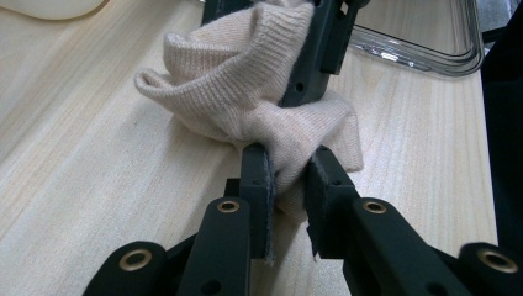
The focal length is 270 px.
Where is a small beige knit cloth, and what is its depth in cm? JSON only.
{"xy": [220, 89], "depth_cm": 8.1}
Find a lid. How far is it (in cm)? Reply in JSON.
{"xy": [420, 33], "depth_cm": 17.5}
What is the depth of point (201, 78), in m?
0.080
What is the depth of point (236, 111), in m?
0.086
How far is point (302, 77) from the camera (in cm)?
8.3
